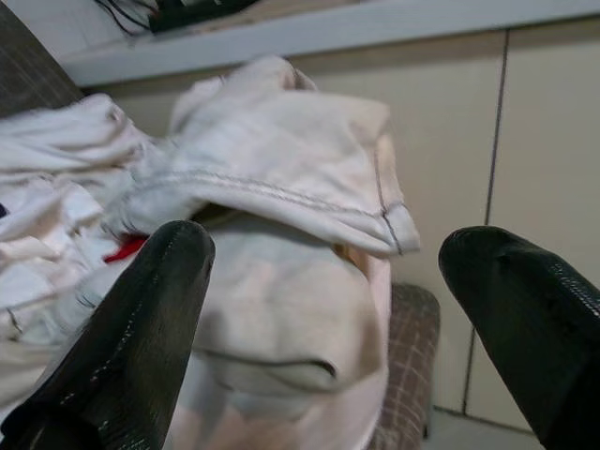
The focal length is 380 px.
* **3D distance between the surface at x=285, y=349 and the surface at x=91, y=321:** 0.100 meters.
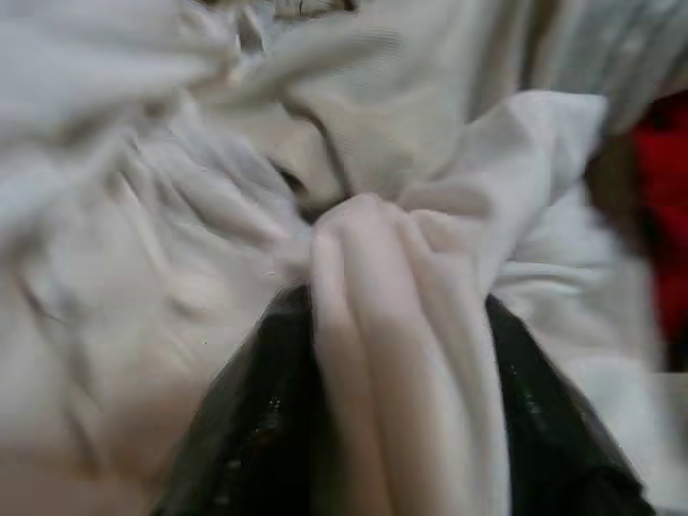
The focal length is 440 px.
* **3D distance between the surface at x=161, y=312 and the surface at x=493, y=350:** 0.071 meters.
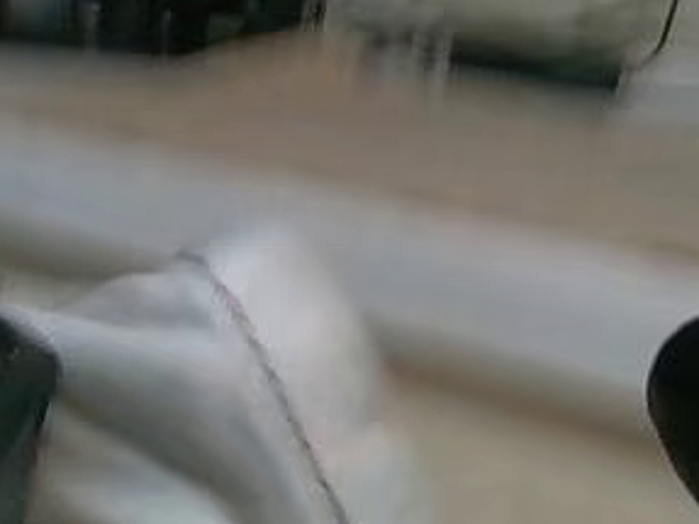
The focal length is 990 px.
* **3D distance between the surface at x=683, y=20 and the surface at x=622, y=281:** 0.462 meters.
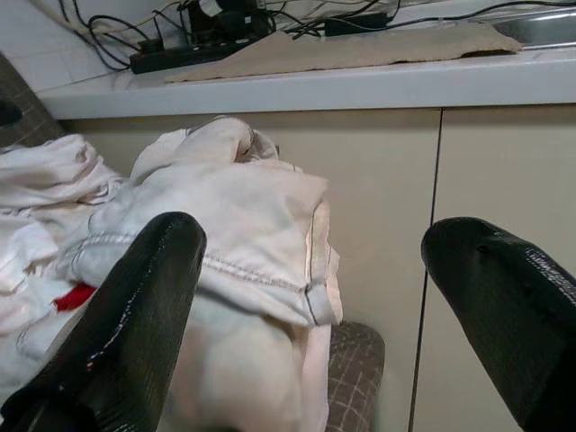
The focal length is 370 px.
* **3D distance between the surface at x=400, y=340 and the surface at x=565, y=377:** 0.483 meters.
